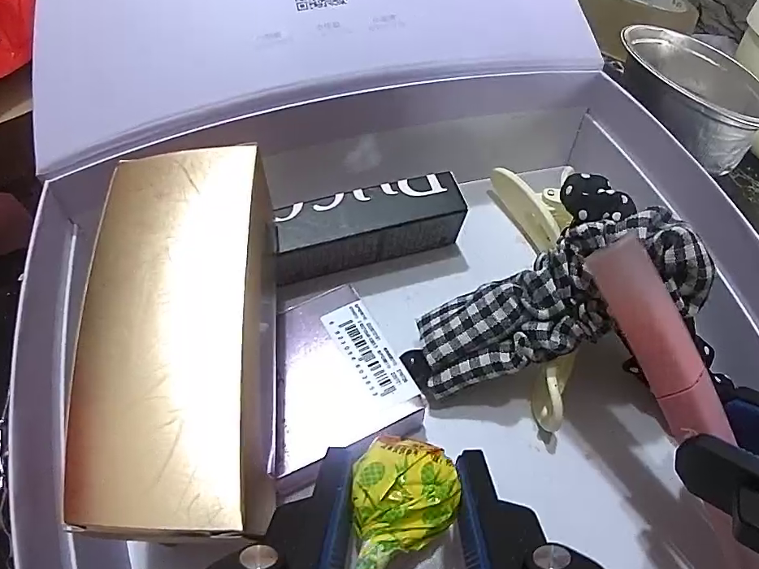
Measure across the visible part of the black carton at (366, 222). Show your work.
True size ≈ 2.7 cm
Edge pixels: (359, 188), (376, 262)
Size in the image = √((376 − 359)² + (262 − 188)²) = 76 px
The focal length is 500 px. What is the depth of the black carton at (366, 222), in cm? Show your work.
Depth = focal length × true size / size in the image = 500 × 2.7 / 76 = 17.8 cm
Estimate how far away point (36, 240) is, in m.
0.122
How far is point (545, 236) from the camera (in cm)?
18.4
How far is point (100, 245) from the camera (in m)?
0.111
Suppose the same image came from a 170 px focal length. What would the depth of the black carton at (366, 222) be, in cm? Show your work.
Depth = focal length × true size / size in the image = 170 × 2.7 / 76 = 6.0 cm
